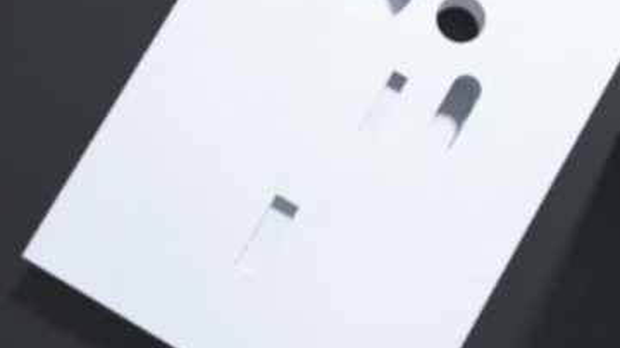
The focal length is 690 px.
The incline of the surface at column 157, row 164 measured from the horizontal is 0 degrees.
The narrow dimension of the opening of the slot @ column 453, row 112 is 0.011 meters.
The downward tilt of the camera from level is 85 degrees.
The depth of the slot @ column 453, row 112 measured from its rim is 0.015 meters.
